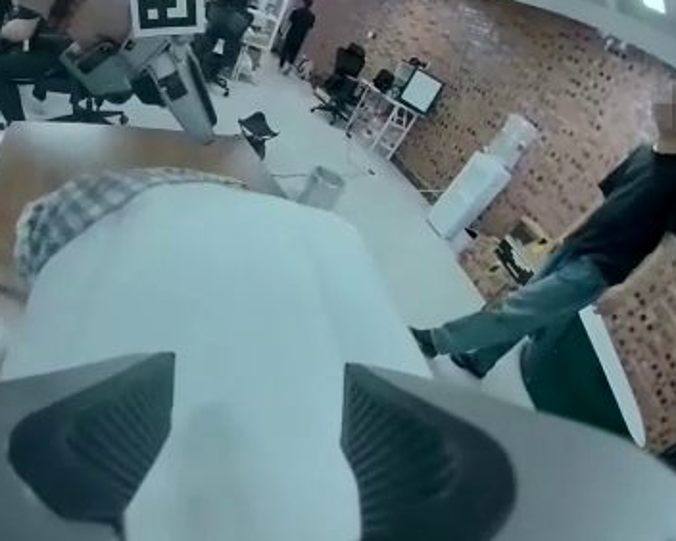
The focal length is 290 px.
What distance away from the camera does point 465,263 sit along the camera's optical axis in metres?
2.840

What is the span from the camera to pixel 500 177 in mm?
2648

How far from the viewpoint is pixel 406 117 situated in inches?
148.65

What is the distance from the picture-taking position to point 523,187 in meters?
2.771

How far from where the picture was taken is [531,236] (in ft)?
7.853

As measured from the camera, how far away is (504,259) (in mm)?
2558

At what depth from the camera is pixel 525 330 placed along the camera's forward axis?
1371 mm

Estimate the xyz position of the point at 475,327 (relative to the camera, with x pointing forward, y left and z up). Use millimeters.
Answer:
(1512, -701, -298)

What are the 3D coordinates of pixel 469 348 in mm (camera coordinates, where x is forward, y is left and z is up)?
(1556, -693, -415)

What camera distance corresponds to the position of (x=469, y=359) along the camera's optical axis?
6.163 ft

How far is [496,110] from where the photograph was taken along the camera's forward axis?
2.934m
